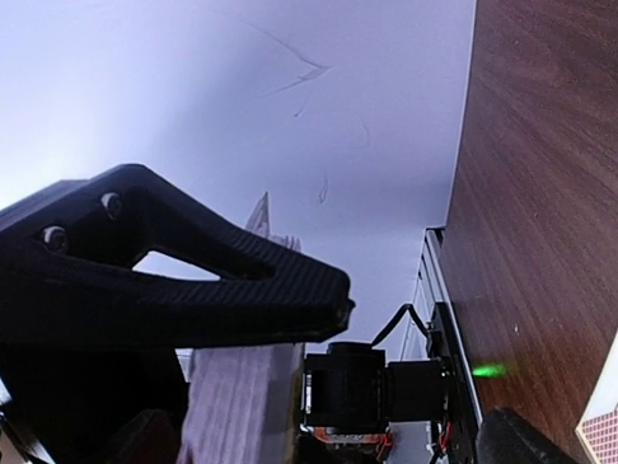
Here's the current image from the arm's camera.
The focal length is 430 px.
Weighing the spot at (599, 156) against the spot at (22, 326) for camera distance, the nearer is the spot at (22, 326).
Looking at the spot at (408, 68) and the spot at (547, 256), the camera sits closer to the spot at (547, 256).
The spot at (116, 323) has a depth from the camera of 75 mm.
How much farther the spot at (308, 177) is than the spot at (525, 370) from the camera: 268 mm.
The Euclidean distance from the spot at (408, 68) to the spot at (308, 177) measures 179 mm.
